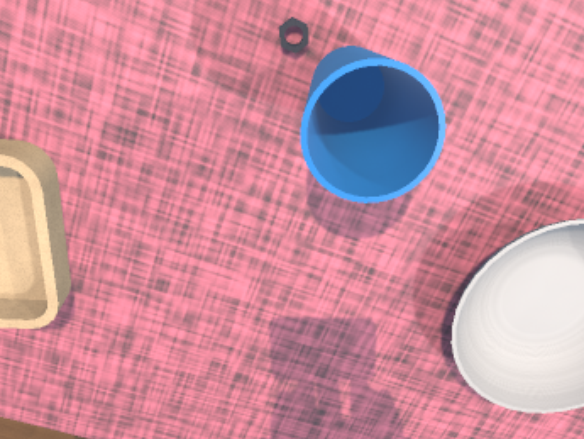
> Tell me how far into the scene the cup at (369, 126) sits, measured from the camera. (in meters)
Estimated at 0.369 meters.
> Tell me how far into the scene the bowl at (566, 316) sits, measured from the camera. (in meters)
Estimated at 0.441 meters.
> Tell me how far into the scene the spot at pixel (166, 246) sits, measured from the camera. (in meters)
Estimated at 0.417 meters.
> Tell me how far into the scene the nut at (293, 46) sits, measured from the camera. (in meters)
Estimated at 0.361 meters.
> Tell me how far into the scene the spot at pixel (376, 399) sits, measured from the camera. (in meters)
Estimated at 0.473 meters.
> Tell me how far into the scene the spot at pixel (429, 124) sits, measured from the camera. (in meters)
Estimated at 0.297 meters.
